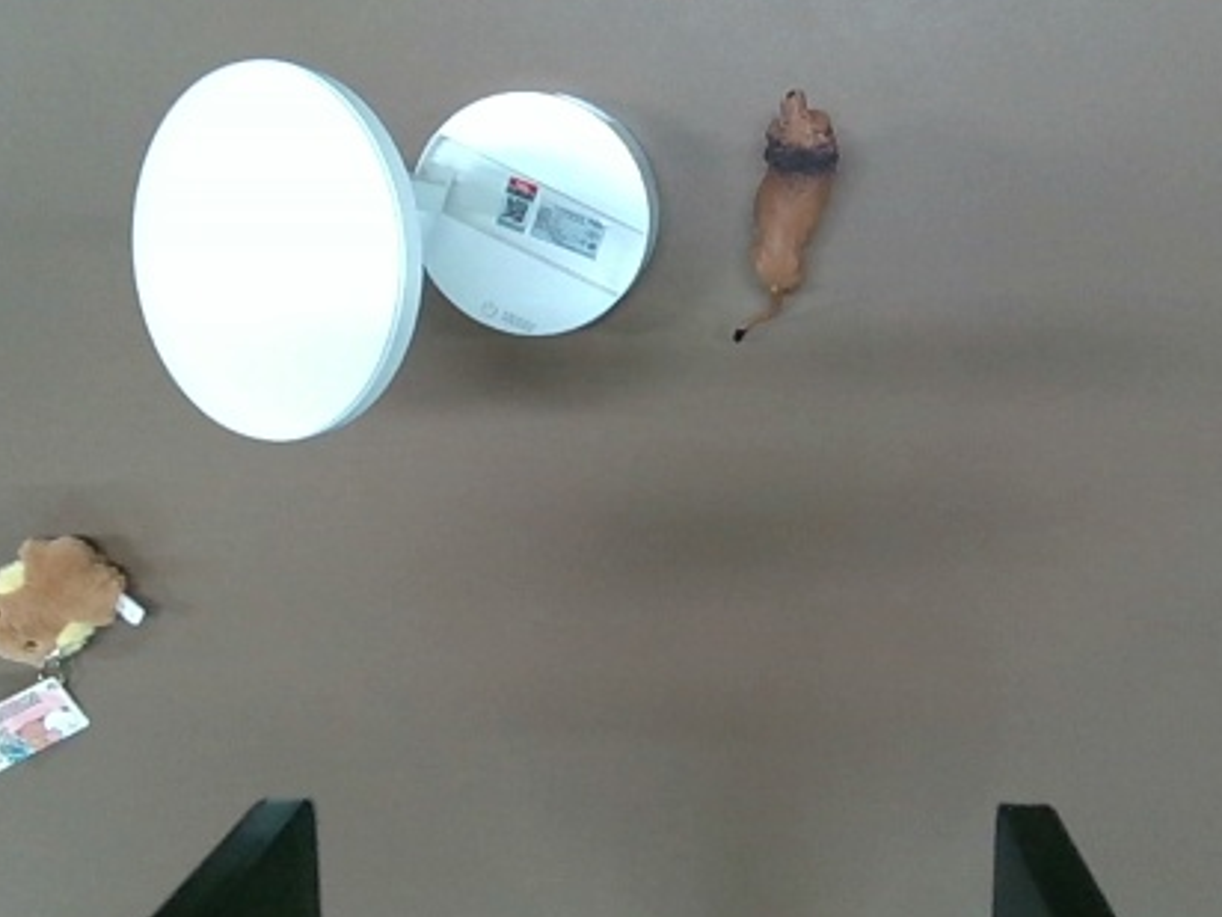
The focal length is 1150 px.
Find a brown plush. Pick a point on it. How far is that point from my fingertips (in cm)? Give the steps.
Where the fingertips would meet: at (660, 830), depth ≈ 16.4 cm
Brown plush: at (54, 597), depth ≈ 62.8 cm
Forward = object depth − fingertip depth = 62.8 − 16.4 = 46.4 cm
Right of the fingertips ≈ -36.3 cm
Down from the fingertips ≈ 4.9 cm
Distance = √(forward² + right² + down²) = √(46.4² + (-36.3)² + 4.9²) = 59.1 cm
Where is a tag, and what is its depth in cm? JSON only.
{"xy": [22, 725], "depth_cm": 67.7}
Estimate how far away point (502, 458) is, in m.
0.62
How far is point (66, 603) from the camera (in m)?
0.63
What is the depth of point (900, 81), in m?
0.56
